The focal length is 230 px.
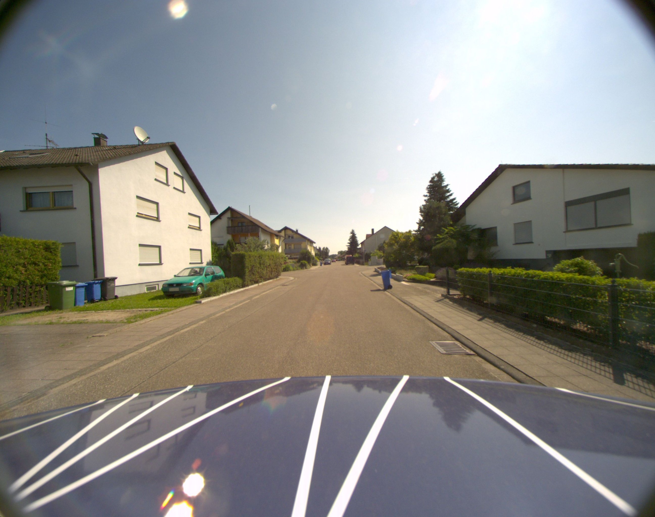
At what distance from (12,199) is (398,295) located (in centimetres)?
1894

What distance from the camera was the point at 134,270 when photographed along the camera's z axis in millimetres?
12978

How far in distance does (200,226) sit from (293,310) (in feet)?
53.0

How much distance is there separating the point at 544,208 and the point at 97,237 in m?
24.2

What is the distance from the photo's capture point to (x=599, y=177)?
1113 centimetres

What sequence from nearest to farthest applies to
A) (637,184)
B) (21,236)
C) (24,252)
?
(24,252) < (637,184) < (21,236)

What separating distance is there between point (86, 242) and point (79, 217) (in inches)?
49.9

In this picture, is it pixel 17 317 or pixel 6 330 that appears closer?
pixel 6 330

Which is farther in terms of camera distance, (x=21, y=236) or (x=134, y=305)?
(x=21, y=236)

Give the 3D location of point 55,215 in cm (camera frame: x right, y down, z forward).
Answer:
(-1334, -220, 1121)

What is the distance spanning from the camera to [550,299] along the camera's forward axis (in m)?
4.32

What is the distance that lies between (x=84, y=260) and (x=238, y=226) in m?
27.7

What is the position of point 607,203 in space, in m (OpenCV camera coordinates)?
(13.22, -2.72, 10.93)

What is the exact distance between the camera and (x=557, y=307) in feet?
13.7

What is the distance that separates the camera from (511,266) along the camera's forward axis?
15953mm

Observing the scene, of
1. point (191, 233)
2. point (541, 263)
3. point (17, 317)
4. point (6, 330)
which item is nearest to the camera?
point (6, 330)

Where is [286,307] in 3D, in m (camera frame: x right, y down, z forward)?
(-1.54, 1.67, 8.30)

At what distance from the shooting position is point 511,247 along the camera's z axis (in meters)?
15.8

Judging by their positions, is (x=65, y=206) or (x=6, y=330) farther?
(x=65, y=206)

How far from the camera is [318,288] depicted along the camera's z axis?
13.1 m

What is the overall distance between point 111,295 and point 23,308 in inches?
95.3

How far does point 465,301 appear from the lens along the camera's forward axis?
771cm

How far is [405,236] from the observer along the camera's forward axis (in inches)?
796
